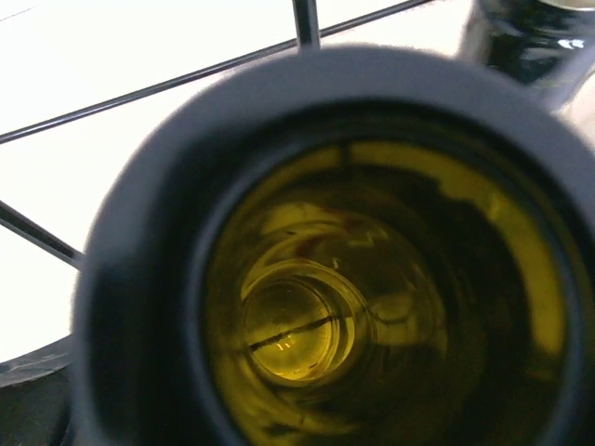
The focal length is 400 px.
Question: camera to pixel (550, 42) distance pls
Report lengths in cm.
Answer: About 8 cm.

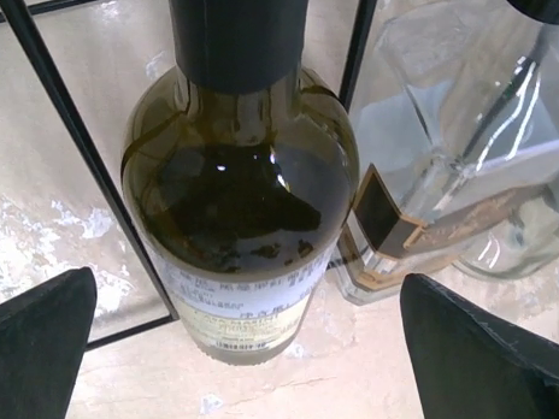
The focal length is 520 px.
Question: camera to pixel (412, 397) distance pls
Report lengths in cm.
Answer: About 42 cm.

